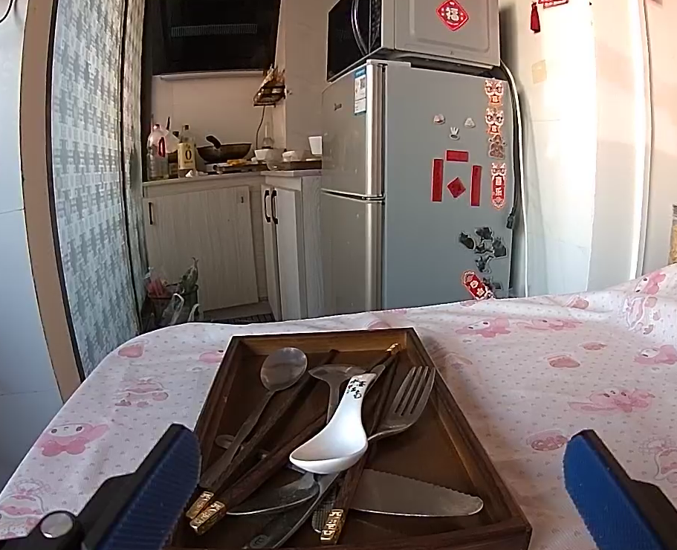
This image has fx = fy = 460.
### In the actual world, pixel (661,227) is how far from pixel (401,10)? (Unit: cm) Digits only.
84.0

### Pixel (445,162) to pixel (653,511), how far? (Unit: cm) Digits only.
101.7

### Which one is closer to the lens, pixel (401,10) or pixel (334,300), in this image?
pixel (401,10)

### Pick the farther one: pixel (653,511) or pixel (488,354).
pixel (488,354)

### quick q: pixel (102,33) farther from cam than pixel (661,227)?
yes

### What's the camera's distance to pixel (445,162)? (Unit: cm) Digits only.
101.4

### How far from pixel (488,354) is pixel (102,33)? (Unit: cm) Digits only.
145.3

